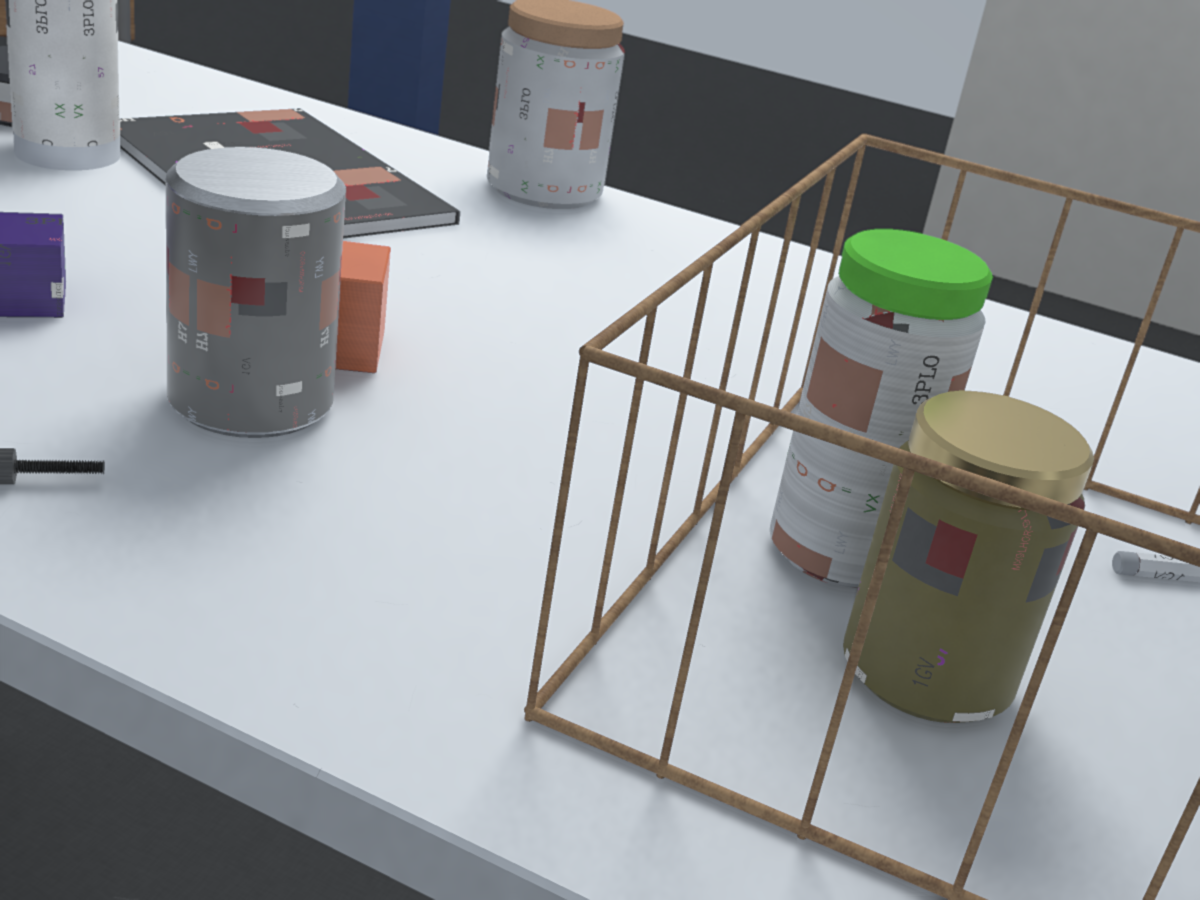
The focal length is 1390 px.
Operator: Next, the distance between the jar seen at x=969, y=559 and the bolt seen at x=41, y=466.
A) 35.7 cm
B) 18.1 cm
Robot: A) 35.7 cm
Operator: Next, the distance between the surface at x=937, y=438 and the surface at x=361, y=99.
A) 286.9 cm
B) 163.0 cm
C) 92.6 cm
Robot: A) 286.9 cm
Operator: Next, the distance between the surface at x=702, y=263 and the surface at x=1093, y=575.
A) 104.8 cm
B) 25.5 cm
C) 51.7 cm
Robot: B) 25.5 cm
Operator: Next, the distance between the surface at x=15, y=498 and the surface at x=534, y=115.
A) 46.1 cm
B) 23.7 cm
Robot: A) 46.1 cm
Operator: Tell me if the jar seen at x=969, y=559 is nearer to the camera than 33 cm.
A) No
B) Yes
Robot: A) No
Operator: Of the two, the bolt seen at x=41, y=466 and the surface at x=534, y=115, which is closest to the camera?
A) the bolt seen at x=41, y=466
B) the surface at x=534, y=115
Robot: A) the bolt seen at x=41, y=466
